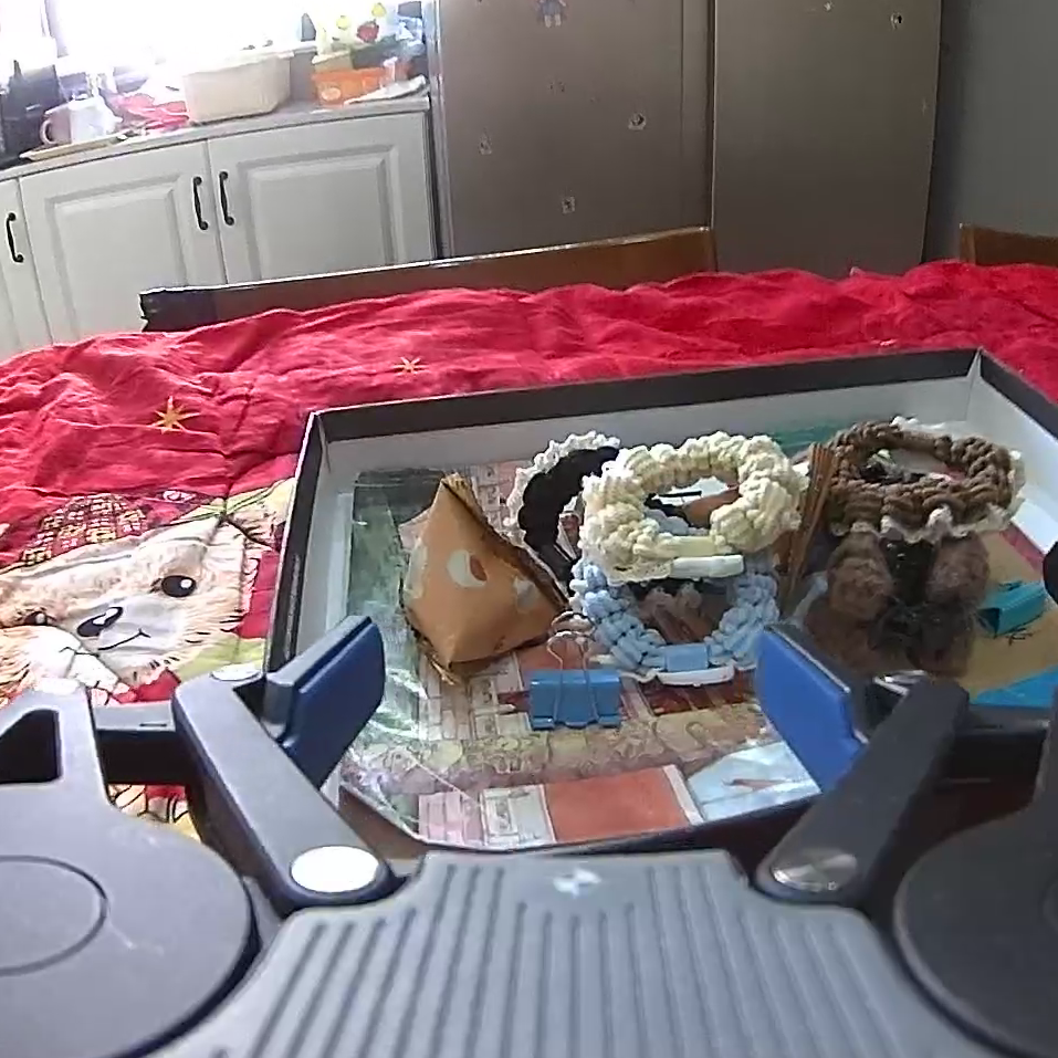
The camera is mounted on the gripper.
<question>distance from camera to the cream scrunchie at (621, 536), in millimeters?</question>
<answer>Its depth is about 242 millimeters.</answer>
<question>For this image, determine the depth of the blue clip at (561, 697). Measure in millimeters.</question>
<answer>About 228 millimeters.</answer>
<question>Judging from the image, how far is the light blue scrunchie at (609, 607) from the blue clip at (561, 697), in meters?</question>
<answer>It's about 0.030 meters.</answer>
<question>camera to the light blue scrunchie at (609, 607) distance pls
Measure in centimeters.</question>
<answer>The camera is 24.0 centimeters from the light blue scrunchie at (609, 607).</answer>
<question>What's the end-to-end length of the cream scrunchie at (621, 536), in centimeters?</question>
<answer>Estimated 7.0 centimeters.</answer>
